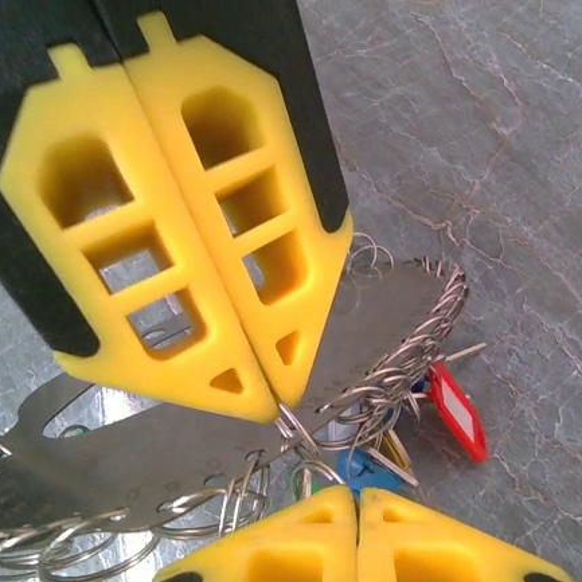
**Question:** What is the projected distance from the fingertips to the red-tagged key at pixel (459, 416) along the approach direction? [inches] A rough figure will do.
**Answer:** 3in

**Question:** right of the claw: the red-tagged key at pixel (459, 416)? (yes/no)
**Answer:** Yes

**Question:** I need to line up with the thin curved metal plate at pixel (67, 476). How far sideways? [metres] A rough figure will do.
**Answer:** Left: 0.07m

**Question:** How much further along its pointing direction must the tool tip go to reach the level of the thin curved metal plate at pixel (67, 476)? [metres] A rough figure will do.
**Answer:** 0.03m

